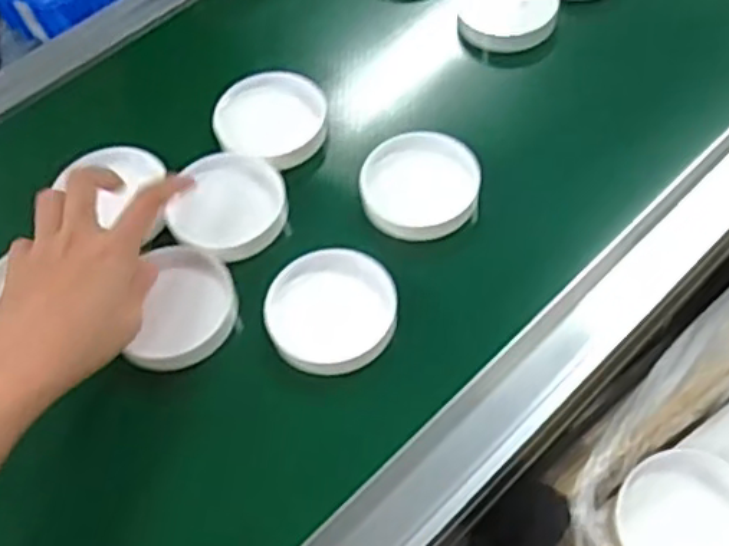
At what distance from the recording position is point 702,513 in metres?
0.440

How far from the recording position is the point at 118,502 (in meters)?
0.489

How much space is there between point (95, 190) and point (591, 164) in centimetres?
119.6

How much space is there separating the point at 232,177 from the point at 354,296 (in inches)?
5.14

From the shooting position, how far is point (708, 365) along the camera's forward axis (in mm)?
454

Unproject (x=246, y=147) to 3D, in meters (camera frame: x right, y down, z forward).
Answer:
(-0.083, -0.089, 0.587)

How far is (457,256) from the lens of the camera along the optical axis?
62.33 inches

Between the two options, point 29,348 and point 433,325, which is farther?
point 433,325

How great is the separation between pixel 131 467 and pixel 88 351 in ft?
0.277

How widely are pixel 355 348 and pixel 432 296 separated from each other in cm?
108.0

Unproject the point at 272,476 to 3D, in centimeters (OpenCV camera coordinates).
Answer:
(-5.4, 12.1, 49.4)

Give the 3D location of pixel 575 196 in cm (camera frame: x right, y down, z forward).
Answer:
(40.2, -14.6, 155.2)

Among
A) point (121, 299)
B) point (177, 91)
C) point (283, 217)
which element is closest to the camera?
point (121, 299)

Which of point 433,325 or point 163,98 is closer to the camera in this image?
point 163,98

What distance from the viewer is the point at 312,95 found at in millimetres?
598

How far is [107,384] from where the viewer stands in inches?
19.72

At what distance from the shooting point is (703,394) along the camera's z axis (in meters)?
0.447

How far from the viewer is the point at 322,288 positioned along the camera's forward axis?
51.1cm

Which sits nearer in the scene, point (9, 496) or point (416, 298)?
point (9, 496)

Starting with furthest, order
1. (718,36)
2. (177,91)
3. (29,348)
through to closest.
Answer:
(718,36) > (177,91) > (29,348)

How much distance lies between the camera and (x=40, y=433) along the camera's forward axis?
19.33 inches

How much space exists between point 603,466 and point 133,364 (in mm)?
278

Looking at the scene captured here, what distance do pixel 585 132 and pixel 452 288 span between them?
0.386 metres
